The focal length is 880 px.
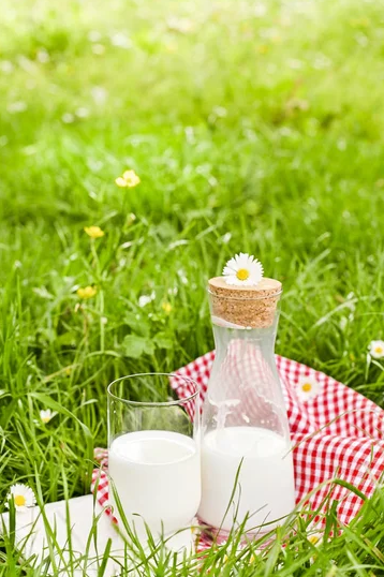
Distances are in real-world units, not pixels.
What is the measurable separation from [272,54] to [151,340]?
4.52 m

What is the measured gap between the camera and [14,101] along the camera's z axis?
5.77 meters

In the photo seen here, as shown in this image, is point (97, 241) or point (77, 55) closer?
point (97, 241)

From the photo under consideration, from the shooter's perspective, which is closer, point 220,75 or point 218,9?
point 220,75

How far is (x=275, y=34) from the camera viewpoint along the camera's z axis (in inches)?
259

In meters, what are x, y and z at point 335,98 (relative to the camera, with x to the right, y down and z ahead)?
(0.88, -1.17, 5.39)

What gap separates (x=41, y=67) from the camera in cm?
659

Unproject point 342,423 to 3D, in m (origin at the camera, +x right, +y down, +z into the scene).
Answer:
(0.32, 0.29, 1.88)

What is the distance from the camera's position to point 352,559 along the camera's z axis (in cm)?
125

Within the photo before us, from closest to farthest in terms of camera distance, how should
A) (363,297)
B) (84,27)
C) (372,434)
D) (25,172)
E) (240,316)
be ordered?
1. (240,316)
2. (372,434)
3. (363,297)
4. (25,172)
5. (84,27)

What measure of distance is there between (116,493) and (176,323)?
0.80m

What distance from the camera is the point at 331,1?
24.0 feet

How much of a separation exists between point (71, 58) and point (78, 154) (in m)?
2.77

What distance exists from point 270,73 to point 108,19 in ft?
6.99

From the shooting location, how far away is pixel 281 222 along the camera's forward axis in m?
3.52

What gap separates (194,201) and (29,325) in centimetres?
148

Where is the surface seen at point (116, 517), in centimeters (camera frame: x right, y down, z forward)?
(-13, 40, 152)

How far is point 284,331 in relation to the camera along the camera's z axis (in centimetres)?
221

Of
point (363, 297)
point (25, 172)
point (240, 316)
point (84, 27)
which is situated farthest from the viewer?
point (84, 27)

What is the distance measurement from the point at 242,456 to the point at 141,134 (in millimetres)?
3332

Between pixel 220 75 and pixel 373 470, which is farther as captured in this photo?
pixel 220 75

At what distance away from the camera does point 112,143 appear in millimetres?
4392

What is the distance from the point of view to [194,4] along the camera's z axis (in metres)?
7.58
